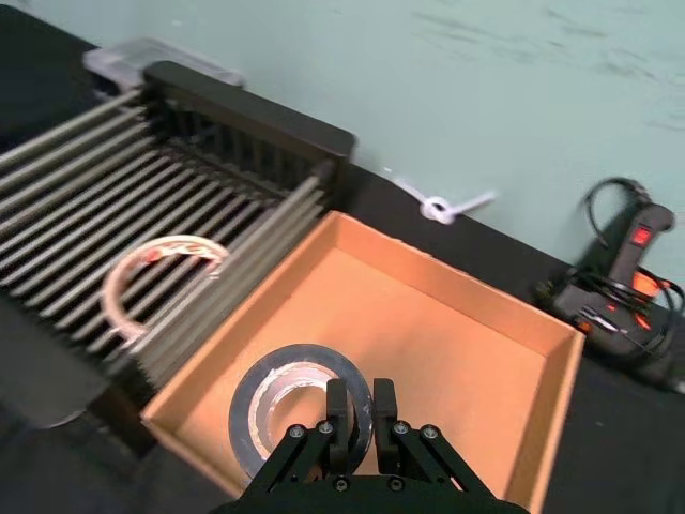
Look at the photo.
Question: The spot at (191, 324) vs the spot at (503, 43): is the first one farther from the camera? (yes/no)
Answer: No.

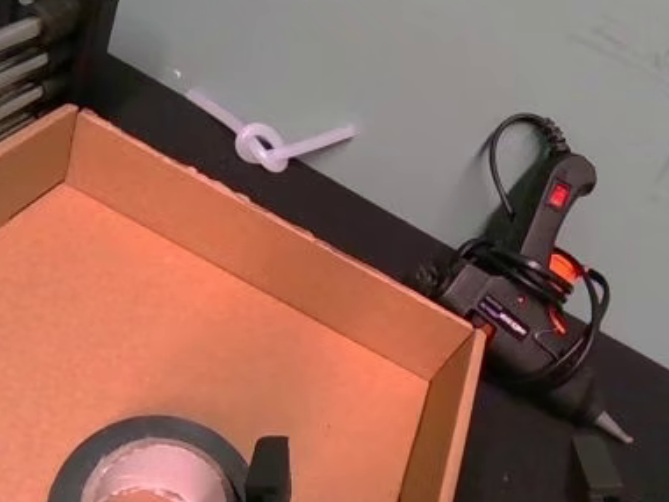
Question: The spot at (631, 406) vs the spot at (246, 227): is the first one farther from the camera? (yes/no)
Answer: Yes.

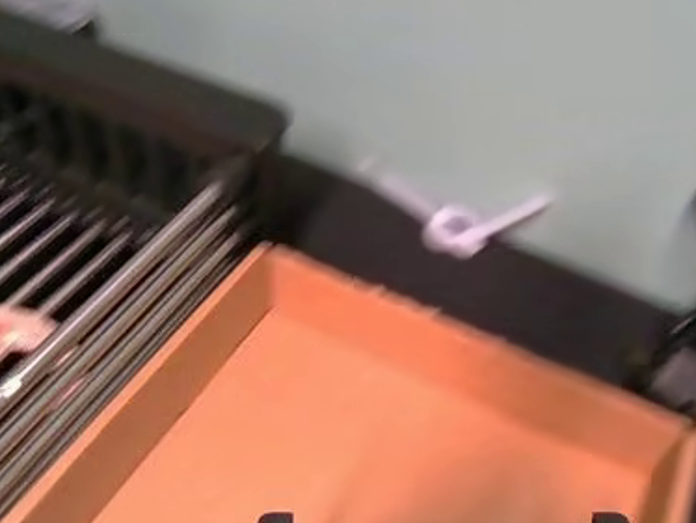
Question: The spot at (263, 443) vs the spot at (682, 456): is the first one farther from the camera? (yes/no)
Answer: Yes.

